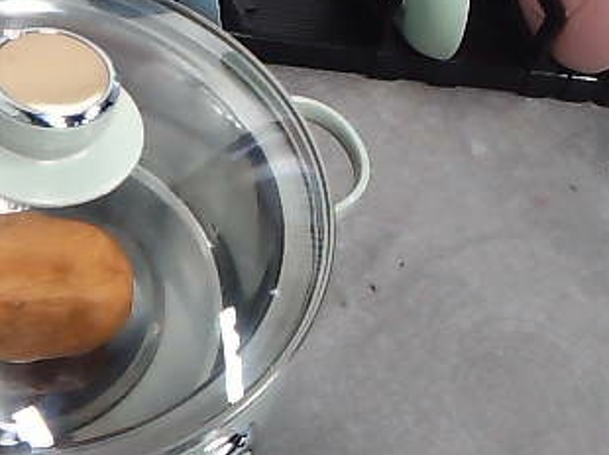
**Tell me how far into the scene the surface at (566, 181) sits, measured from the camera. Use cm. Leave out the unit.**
64.4

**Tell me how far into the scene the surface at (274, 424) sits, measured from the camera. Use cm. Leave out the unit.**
46.5

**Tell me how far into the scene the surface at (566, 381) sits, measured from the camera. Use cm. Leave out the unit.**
53.4

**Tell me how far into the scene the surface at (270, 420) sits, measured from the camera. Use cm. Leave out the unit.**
46.6

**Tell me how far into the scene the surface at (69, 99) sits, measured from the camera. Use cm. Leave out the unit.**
29.5

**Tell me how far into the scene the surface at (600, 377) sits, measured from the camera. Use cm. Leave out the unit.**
54.3

